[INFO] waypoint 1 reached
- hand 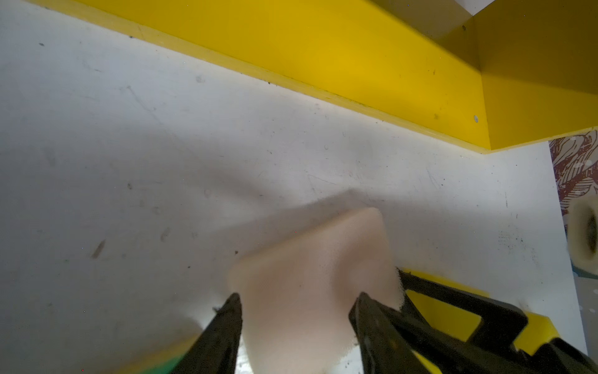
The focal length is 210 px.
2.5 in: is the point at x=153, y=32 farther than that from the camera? yes
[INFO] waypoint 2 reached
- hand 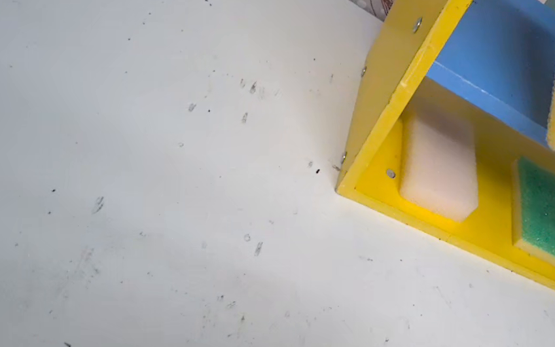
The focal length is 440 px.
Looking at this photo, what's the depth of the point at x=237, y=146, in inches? 15.2
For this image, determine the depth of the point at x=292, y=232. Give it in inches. 13.7
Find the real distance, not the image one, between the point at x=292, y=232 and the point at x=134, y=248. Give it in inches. 4.1
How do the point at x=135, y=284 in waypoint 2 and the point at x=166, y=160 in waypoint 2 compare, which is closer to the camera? point at x=135, y=284 in waypoint 2
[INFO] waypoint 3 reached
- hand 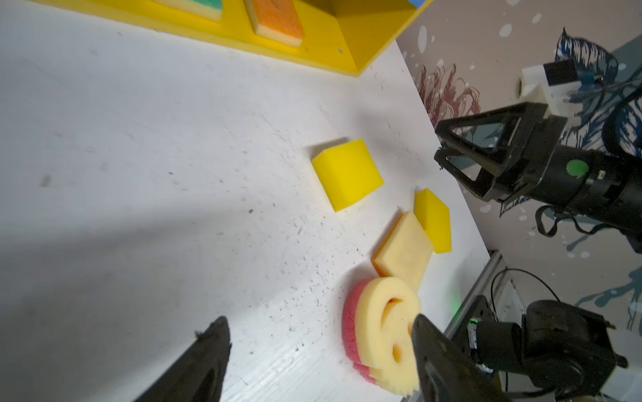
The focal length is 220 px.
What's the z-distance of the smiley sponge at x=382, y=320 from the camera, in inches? 9.1
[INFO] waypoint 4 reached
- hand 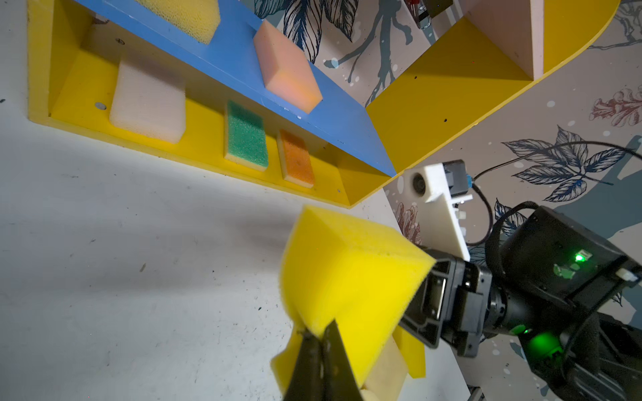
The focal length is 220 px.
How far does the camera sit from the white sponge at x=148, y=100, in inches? 10.7
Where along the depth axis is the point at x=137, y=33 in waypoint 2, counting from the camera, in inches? 16.8
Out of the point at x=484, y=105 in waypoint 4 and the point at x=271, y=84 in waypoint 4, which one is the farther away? point at x=484, y=105 in waypoint 4
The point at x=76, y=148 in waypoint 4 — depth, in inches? 9.1
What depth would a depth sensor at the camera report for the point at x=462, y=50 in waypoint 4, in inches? 17.2
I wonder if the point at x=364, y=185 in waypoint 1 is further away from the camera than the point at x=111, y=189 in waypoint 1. yes
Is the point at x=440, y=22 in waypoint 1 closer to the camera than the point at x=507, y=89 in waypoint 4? yes
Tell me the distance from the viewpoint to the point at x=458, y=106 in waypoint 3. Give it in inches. 23.9
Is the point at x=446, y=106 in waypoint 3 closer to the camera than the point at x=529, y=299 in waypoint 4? no
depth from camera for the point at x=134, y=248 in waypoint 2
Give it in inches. 12.3
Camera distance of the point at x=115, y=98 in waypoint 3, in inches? 7.1
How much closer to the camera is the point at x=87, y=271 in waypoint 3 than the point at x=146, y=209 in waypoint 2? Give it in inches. 7.5
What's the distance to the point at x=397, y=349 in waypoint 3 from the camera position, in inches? 9.1
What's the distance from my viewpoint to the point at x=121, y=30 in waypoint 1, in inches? 4.7
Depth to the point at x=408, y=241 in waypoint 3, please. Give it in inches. 12.8
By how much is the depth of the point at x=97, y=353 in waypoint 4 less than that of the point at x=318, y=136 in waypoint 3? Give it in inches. 5.5
